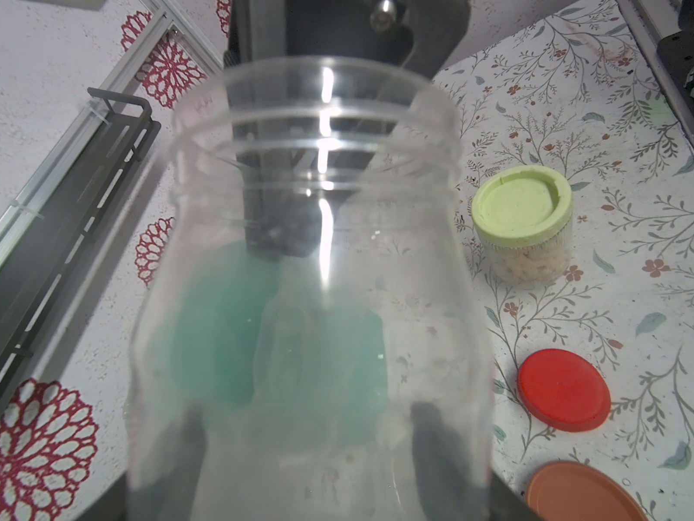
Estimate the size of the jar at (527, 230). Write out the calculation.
Physical size ≈ 13.1 cm
Edge pixels: (512, 167), (541, 284)
Apparent size = √((541 - 512)² + (284 - 167)²) = 121 px
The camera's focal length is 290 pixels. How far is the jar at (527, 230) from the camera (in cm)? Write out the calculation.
Distance from the camera = focal length · physical size / apparent size = 290 · 13.1 / 121 = 31.4 cm
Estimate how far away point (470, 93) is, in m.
0.56
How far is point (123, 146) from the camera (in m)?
0.49
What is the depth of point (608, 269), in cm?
32.5
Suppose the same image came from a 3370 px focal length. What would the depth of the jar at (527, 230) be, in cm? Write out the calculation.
Distance from the camera = focal length · physical size / apparent size = 3370 · 13.1 / 121 = 364.9 cm
